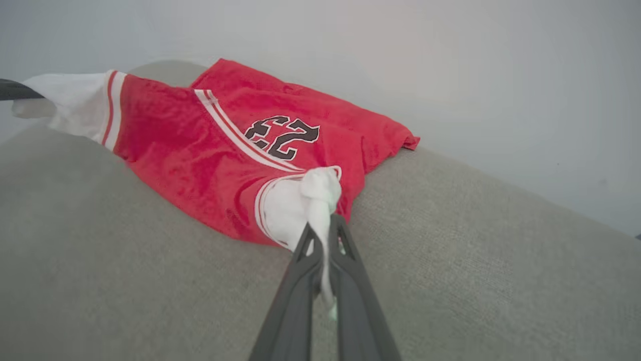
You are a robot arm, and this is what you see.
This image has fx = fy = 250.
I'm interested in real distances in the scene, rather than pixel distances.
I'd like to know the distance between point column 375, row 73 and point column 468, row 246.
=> ~330 millimetres
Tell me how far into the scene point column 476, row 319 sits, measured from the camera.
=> ~205 millimetres
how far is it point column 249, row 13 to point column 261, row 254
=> ~496 millimetres
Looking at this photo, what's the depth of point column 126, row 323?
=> ~225 millimetres
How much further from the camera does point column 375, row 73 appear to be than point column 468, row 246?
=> ~184 millimetres
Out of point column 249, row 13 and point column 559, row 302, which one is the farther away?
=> point column 249, row 13
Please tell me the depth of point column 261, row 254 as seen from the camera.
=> ~253 millimetres
